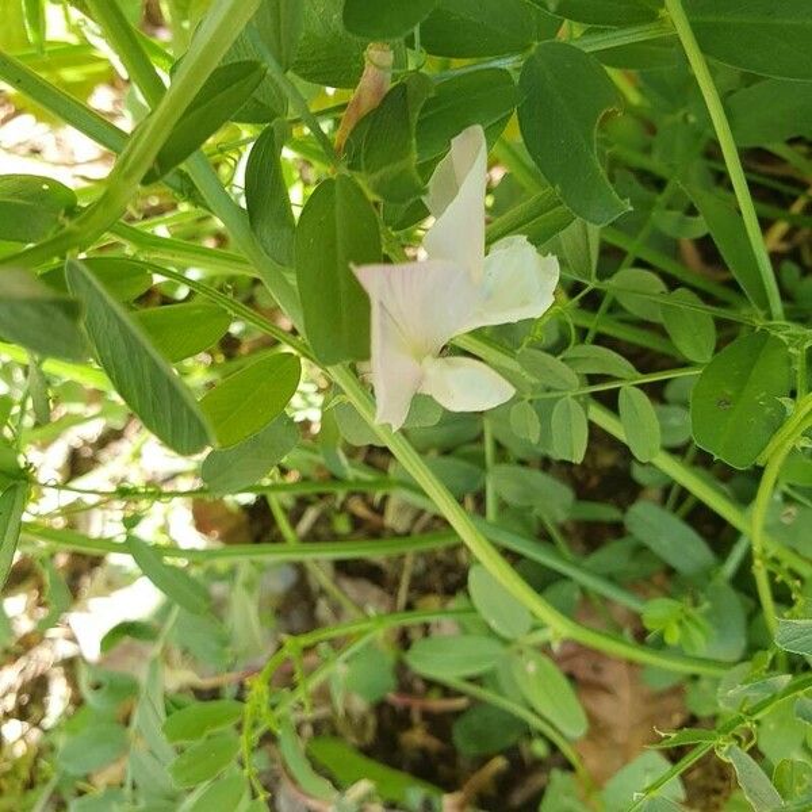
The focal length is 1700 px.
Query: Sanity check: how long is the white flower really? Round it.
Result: It's 1 inch long.
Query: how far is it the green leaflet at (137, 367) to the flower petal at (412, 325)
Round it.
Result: roughly 1 inch
